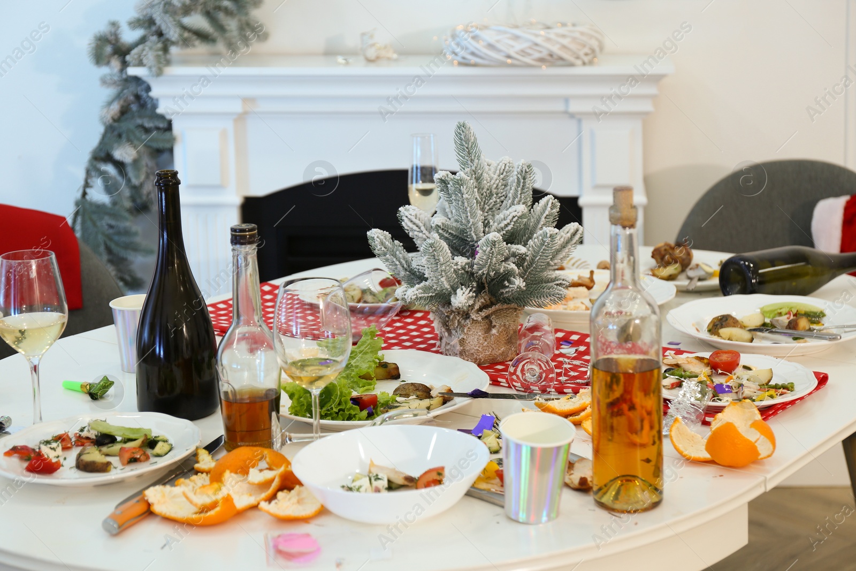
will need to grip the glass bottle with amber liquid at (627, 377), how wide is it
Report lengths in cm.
My estimate is 6.1 cm.

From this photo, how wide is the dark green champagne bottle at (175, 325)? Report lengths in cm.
8.3 cm

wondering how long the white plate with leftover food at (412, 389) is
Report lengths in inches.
Somewhere around 9.8 in.

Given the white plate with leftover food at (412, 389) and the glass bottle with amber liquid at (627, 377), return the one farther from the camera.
It's the white plate with leftover food.

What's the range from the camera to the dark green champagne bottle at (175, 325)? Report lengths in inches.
It's roughly 51.6 in from the lens.

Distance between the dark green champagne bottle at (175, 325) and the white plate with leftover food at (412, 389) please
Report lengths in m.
It comes to 0.274 m.

